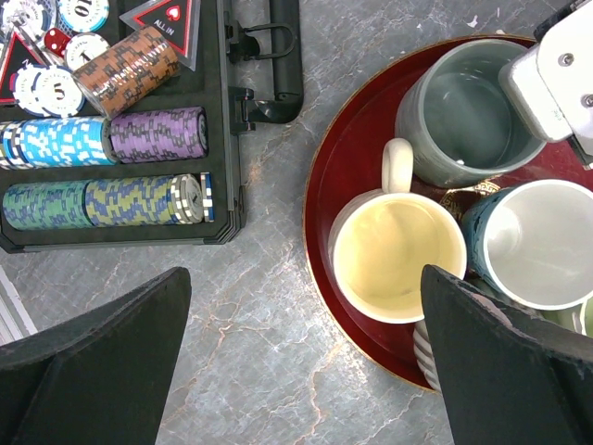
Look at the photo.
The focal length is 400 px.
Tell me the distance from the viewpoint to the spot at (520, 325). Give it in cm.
Depth: 8.7 cm.
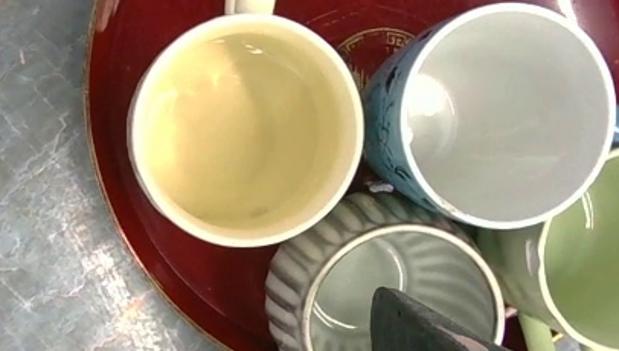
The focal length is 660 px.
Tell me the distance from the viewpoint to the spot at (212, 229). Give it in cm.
Depth: 26.4 cm.
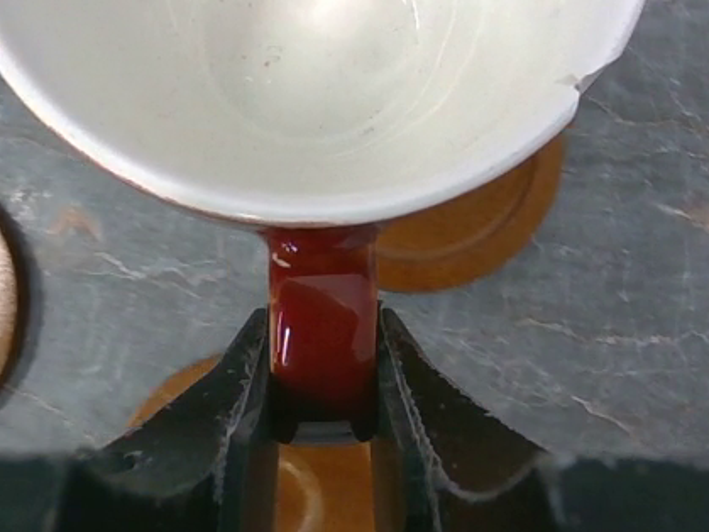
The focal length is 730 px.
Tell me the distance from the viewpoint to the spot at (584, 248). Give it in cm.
Depth: 27.4 cm.
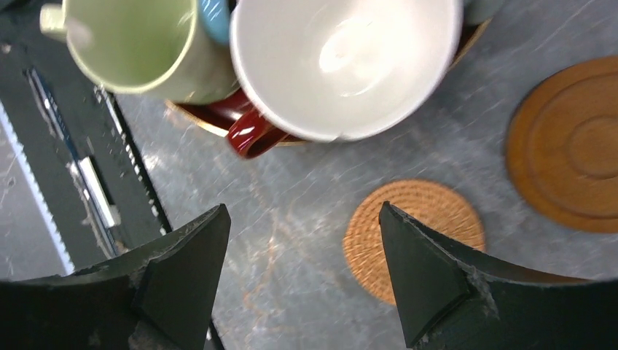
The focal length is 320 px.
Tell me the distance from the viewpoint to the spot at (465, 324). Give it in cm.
Depth: 7.0 cm.
